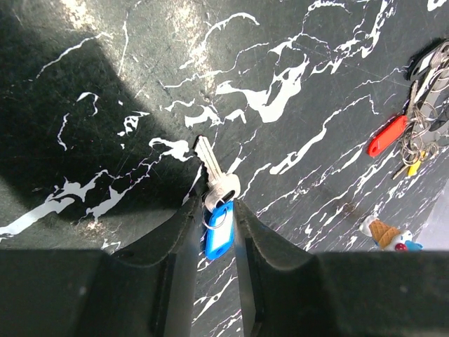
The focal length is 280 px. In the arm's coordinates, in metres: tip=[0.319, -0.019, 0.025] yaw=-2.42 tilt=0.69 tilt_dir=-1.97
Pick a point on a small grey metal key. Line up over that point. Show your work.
Small grey metal key: pixel (223, 185)
Where the gripper would land: (213, 201)
Gap right in the picture ≈ 0.007 m
Gap up in the picture ≈ 0.008 m
Picture right, in the arm's axes = (cos(yaw), sin(yaw)) = (cos(-2.42), sin(-2.42)) = (-0.751, -0.661)
Picture up, in the arm's axes = (-sin(yaw), cos(yaw)) = (0.661, -0.751)
Move = gap right × picture right + gap up × picture up = 0.007 × (-0.751, -0.661) + 0.008 × (0.661, -0.751) = (0.000, -0.011) m
Target = tip + move = (0.319, -0.019) + (0.000, -0.011) = (0.319, -0.030) m
Length of the move = √(0.000² + (-0.011)²) = 0.011 m
Lined up before moving (within 0.02 m)? 0.011 < 0.02, so yes
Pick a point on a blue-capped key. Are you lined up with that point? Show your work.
Blue-capped key: pixel (220, 238)
Where the gripper would land: (213, 201)
Gap right in the picture ≈ 0.007 m
Gap up in the picture ≈ -0.036 m
Picture right, in the arm's axes = (cos(yaw), sin(yaw)) = (cos(-2.42), sin(-2.42)) = (-0.751, -0.661)
Picture up, in the arm's axes = (-sin(yaw), cos(yaw)) = (0.661, -0.751)
Move = gap right × picture right + gap up × picture up = 0.007 × (-0.751, -0.661) + (-0.036) × (0.661, -0.751) = (-0.029, 0.022) m
Target = tip + move = (0.319, -0.019) + (-0.029, 0.022) = (0.290, 0.003) m
Length of the move = √((-0.029)² + 0.022²) = 0.036 m
Lined up (within 0.02 m)? 0.036 ≥ 0.02, so no
